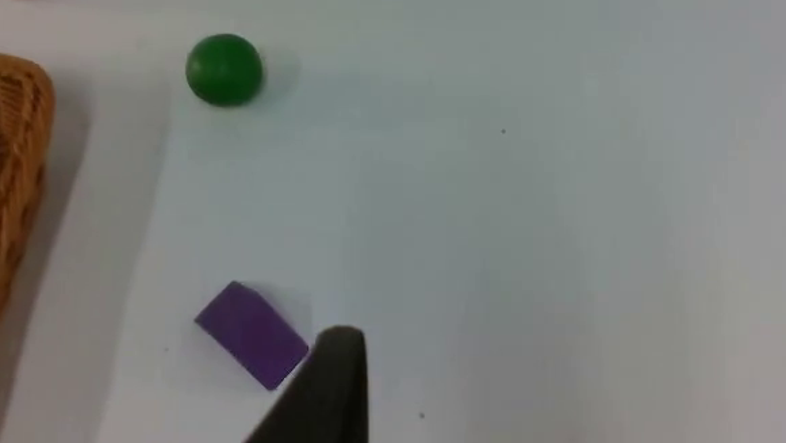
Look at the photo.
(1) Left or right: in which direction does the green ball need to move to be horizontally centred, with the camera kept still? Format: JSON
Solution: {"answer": "right"}
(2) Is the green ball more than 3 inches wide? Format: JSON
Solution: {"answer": false}
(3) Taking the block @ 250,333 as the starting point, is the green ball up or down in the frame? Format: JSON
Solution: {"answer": "up"}
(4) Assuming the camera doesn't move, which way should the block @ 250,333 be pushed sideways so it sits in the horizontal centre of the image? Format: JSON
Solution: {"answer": "right"}
